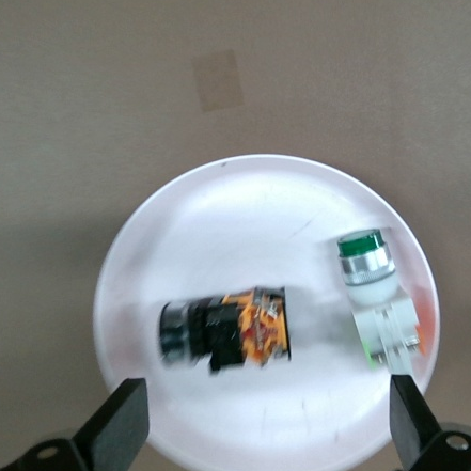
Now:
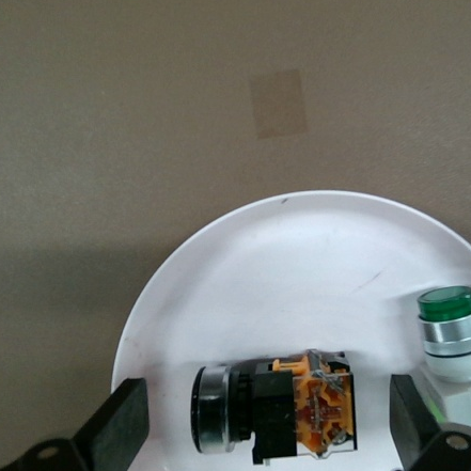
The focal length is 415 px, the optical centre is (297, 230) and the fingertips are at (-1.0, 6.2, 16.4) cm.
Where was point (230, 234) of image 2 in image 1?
[182, 195]
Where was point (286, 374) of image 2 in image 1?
[232, 305]
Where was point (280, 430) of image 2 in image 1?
[228, 347]
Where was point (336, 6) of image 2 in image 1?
out of view
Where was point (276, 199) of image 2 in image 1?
[216, 163]
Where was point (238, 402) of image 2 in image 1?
[195, 328]
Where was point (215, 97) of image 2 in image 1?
[163, 77]
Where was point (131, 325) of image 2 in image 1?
[108, 273]
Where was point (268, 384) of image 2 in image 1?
[218, 314]
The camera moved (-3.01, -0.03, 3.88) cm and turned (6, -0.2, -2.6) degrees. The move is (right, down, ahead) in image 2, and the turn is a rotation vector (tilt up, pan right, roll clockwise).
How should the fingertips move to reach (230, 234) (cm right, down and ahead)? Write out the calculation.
In image 1: (182, 195)
Lens distortion: small
Corrected for the turn = (182, 195) rotated by (-6, 0.2, 2.6) degrees = (185, 233)
Shift in x = 185 − 230 = -45 px
Pixels from centre = 185 − 297 = -112 px
Depth = (focal length × move right − pixels from centre × move ahead) / shift = (415 × (-3.01) − (-112) × 3.88) / (-45) = (-1249.15 − (-434.56)) / (-45) = -814.59 / (-45) = 18.1 cm
Right of the camera = (x − centre x) × depth / focal length = (230 − 297) × 18.1 / 415 = -2.9 cm
Down from the camera = (y − centre y) × depth / focal length = (234 − 230) × 18.1 / 415 = 0.2 cm
Offset = (right, down, depth) − fingertips = (-2.9, 0.2, 18.1) − (-1.0, 6.2, 16.4) = (-1.9, -6.0, 1.7) cm
Between the fingers? no
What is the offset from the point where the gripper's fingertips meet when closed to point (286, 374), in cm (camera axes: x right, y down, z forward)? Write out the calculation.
In image 1: (232, 305)
Lens distortion: small
Corrected for the turn = (232, 305) rotated by (-6, 0.2, 2.6) degrees = (227, 348)
Shift in x = 227 − 286 = -59 px
Pixels from centre = 227 − 297 = -70 px
Depth = (focal length × move right − pixels from centre × move ahead) / shift = (415 × (-3.01) − (-70) × 3.88) / (-59) = (-1249.15 − (-271.6)) / (-59) = -977.55 / (-59) = 16.6 cm
Right of the camera = (x − centre x) × depth / focal length = (286 − 297) × 16.6 / 415 = -0.4 cm
Down from the camera = (y − centre y) × depth / focal length = (374 − 230) × 16.6 / 415 = 5.8 cm
Offset = (right, down, depth) − fingertips = (-0.4, 5.8, 16.6) − (-1.0, 6.2, 16.4) = (0.6, -0.4, 0.2) cm
Between the fingers? yes
